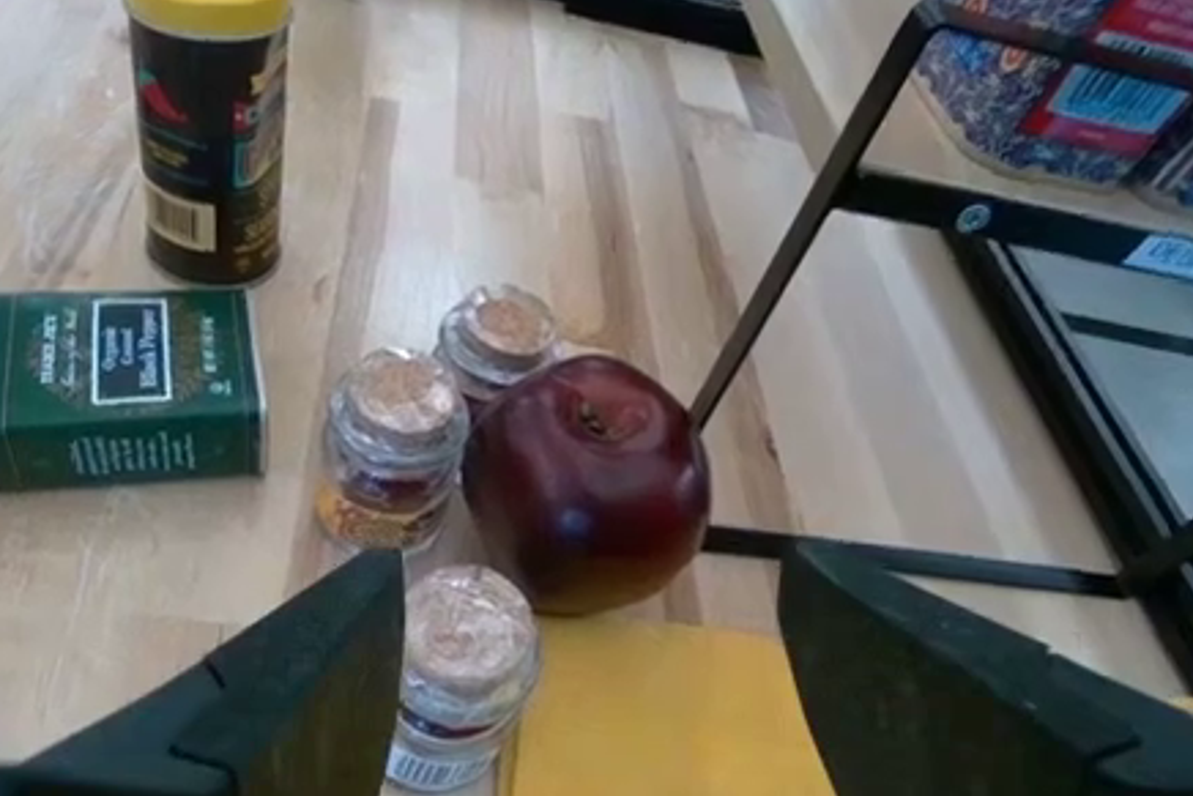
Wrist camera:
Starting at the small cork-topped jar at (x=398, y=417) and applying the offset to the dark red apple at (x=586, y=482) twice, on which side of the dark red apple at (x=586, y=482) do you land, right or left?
right
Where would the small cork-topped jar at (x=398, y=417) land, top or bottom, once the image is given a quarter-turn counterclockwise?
bottom
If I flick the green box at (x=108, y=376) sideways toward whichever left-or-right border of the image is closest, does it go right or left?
left
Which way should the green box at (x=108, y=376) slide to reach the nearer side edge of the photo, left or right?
left
